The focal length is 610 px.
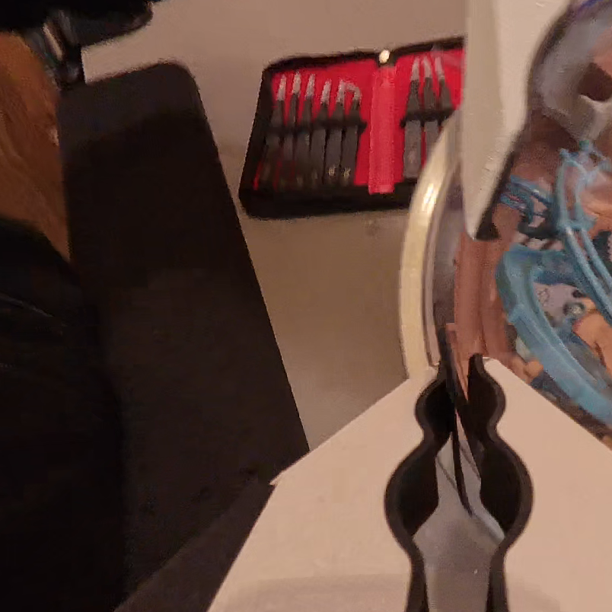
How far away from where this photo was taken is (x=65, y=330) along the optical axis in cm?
31.3

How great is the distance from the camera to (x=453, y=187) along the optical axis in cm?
18.7

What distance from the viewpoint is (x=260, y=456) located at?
11.51 inches

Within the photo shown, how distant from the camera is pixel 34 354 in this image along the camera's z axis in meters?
0.281

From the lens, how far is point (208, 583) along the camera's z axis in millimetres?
77
